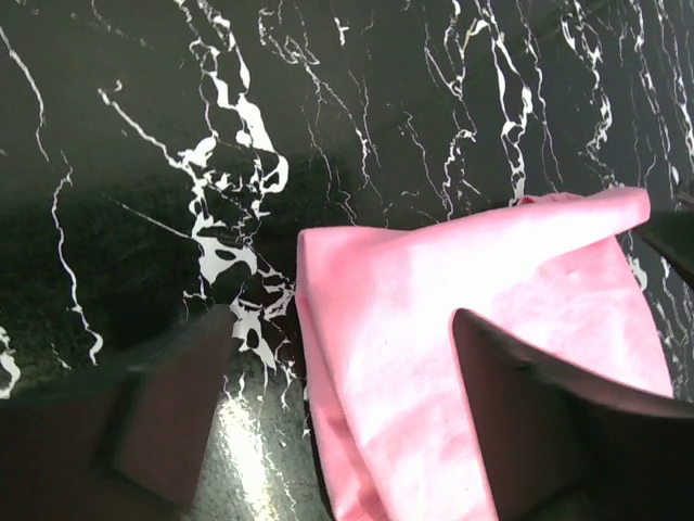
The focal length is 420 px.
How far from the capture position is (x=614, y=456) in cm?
6.4

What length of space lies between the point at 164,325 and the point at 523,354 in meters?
0.152

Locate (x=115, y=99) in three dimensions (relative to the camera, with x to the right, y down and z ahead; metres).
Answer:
(-0.103, -0.073, 0.185)

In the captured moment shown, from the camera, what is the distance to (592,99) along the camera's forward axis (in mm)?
362

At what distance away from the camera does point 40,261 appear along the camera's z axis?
6.61 inches

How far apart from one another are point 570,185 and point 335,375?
263 mm

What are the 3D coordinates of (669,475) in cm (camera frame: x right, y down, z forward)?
(4.2, 2.8, 5.5)

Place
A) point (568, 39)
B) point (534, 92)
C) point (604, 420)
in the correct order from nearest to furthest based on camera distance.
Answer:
point (604, 420), point (534, 92), point (568, 39)

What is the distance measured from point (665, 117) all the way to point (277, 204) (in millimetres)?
426

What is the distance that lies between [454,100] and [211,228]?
0.605 feet

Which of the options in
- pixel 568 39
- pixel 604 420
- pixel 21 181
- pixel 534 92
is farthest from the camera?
pixel 568 39

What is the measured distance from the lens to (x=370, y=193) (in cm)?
24.6

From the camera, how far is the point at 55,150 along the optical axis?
173 millimetres

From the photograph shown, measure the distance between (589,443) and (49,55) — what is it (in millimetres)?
227

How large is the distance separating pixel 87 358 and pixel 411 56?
0.245 metres

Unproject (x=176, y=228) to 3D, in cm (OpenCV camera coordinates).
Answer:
(-7.9, -1.7, 19.3)

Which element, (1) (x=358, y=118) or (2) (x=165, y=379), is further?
(1) (x=358, y=118)

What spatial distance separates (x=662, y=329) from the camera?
39.2cm

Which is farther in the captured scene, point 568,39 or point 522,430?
point 568,39

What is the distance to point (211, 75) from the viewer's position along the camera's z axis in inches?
8.10

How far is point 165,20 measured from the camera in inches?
7.75

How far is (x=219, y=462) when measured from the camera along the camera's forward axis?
7.69 inches

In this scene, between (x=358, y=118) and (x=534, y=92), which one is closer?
(x=358, y=118)
